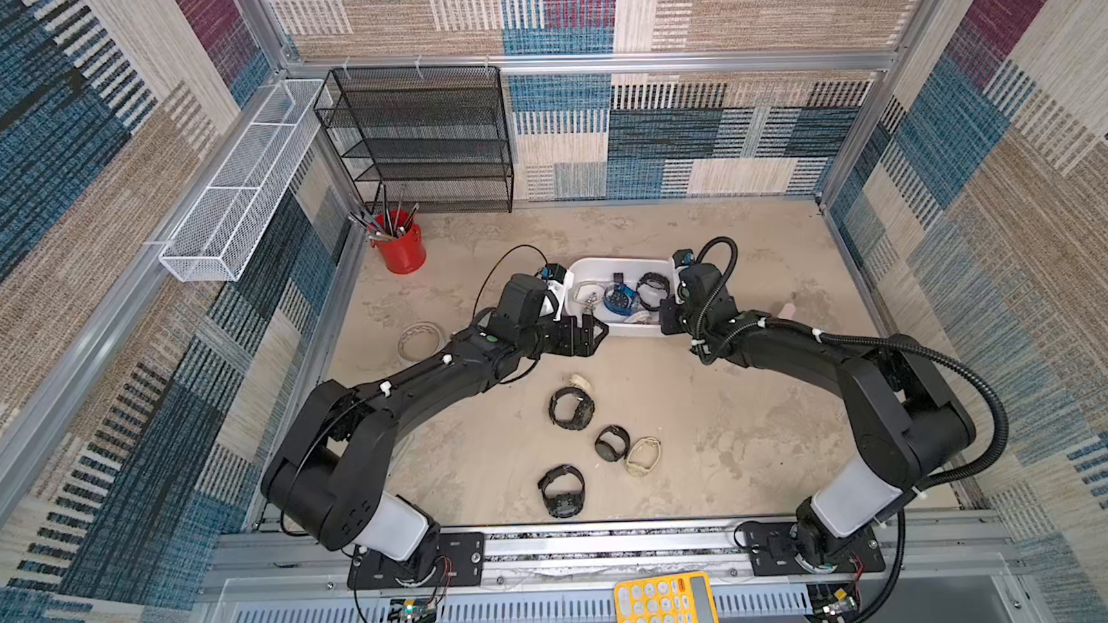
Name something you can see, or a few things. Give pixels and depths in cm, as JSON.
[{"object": "black rugged digital watch", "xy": [651, 279], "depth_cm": 102.4}, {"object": "black slim band watch", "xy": [613, 442], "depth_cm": 86.6}, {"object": "translucent blue watch", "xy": [623, 300], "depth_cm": 103.7}, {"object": "large black sport watch", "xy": [583, 415], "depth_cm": 85.6}, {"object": "beige strap steel watch", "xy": [578, 380], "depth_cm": 88.6}, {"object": "white plastic storage box", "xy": [607, 291], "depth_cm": 102.5}]
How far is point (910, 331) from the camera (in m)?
0.98
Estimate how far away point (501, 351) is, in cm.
65.1
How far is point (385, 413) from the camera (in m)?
0.47
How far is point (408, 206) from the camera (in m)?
1.04
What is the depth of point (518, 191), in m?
1.24
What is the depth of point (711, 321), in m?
0.74
